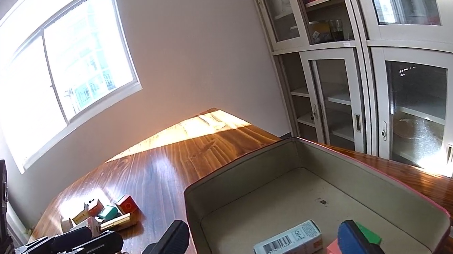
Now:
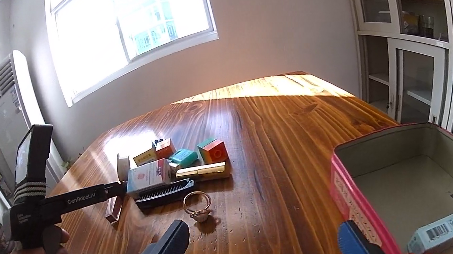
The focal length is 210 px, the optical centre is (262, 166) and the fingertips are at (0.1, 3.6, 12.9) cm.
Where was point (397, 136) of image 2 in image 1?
[260, 159]
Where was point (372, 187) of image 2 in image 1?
[237, 213]
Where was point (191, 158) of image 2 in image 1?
[113, 212]
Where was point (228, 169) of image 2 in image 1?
[134, 218]
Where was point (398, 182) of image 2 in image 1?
[264, 201]
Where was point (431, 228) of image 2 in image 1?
[269, 242]
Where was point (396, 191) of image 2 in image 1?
[260, 210]
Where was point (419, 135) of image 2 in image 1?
[285, 151]
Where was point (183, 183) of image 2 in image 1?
[103, 234]
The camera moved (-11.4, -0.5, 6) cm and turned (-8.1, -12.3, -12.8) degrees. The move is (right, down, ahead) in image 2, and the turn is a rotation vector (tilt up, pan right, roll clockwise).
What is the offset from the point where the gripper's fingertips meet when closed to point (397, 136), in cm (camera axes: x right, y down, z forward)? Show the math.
In image 1: (260, 159)
Lens distortion: too large to triangulate
Estimated depth ~ 22.4 cm
Right of the camera ~ 17.3 cm
Down from the camera ~ -3.7 cm
From the fingertips = (right, down, depth) - fingertips = (17.3, -3.7, 22.4) - (0.1, 3.6, 12.9) = (17.2, -7.3, 9.5) cm
Is that point where the fingertips would close? no
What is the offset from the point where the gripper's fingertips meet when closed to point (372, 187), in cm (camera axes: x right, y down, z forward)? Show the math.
In image 1: (237, 213)
Lens distortion: too large to triangulate
Estimated depth ~ 22.3 cm
Right of the camera ~ 13.1 cm
Down from the camera ~ 2.6 cm
From the fingertips = (right, down, depth) - fingertips = (13.1, 2.6, 22.3) - (0.1, 3.6, 12.9) = (13.0, -1.0, 9.4) cm
Is that point where the fingertips would close? no
